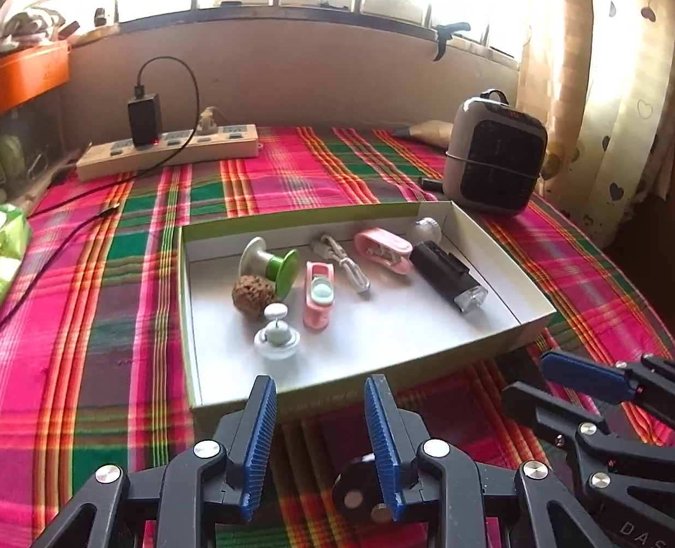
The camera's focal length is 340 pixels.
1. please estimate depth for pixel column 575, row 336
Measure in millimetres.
About 244 millimetres
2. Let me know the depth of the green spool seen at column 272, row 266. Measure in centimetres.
About 21 centimetres
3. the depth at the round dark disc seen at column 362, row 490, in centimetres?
About 12 centimetres
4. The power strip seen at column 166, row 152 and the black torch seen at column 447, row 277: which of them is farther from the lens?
The power strip
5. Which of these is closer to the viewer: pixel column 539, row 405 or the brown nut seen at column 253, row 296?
Pixel column 539, row 405
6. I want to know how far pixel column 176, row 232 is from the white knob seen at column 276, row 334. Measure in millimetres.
About 158 millimetres
